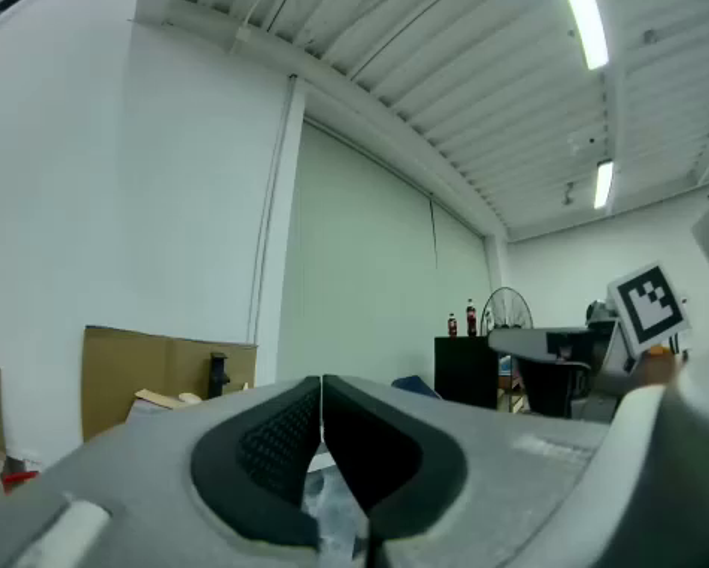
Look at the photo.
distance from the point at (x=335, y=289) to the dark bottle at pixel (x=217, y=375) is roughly 88 centimeters
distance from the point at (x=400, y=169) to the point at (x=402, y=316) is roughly 145 centimeters
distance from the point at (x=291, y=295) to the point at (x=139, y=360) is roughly 77 centimeters
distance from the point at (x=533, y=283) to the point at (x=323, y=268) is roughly 439 centimeters
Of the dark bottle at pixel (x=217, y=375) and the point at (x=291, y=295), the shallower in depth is the dark bottle at pixel (x=217, y=375).
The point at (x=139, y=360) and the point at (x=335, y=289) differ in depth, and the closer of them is the point at (x=139, y=360).
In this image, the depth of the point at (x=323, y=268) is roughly 135 centimeters.
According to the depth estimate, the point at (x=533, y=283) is 382 centimeters from the camera.
